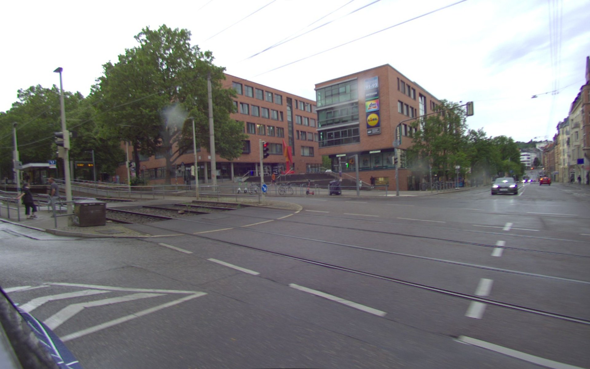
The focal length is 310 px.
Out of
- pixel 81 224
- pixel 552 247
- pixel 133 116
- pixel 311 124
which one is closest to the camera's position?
pixel 552 247

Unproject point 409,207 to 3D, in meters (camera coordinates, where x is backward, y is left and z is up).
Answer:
(-13.69, -5.30, -1.06)

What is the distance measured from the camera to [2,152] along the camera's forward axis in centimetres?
5469

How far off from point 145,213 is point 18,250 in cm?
792

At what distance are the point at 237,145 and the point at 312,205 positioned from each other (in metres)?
21.1

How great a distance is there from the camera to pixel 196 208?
16941 mm

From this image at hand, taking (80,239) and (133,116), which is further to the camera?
(133,116)

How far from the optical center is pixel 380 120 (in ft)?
141

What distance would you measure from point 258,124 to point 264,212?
154 feet

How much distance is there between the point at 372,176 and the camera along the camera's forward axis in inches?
1812

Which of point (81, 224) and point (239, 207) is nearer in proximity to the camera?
point (81, 224)

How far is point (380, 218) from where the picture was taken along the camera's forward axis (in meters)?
10.2

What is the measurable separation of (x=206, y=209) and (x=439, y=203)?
39.9ft

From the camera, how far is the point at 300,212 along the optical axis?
12277mm

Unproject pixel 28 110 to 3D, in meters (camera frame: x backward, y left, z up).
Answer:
(-56.29, 48.15, 13.08)

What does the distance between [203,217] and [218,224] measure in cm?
194

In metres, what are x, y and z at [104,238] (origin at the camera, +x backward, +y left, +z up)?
(-8.27, 5.02, -1.45)

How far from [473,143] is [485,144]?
164 inches

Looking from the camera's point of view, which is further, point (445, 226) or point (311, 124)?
point (311, 124)

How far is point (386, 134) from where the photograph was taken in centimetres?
4266

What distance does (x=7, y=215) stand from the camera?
1396cm

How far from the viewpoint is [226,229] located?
9.13m

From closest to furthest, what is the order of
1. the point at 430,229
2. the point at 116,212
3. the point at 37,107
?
the point at 430,229, the point at 116,212, the point at 37,107
